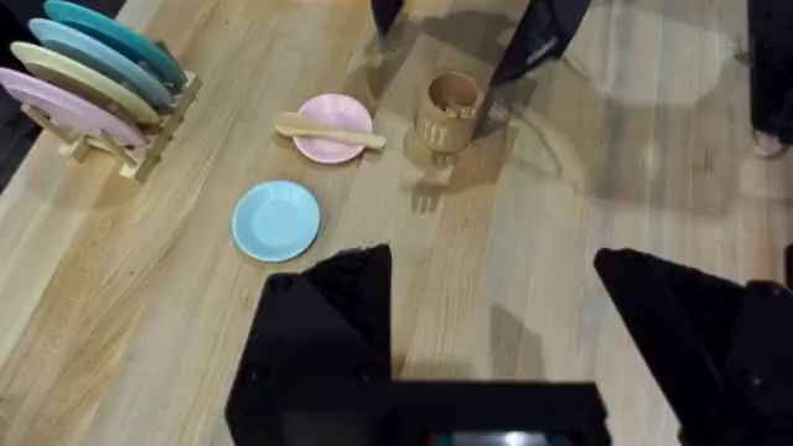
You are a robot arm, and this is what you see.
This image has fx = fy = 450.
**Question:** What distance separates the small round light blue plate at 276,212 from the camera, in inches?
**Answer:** around 16.5 inches

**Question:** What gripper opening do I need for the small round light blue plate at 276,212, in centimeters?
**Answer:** around 7.8 centimeters

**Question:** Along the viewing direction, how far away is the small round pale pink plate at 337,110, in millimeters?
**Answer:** around 457 millimeters

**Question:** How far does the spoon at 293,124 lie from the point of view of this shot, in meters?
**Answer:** around 0.439 meters

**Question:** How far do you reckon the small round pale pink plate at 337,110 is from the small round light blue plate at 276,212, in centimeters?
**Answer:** around 12.2 centimeters

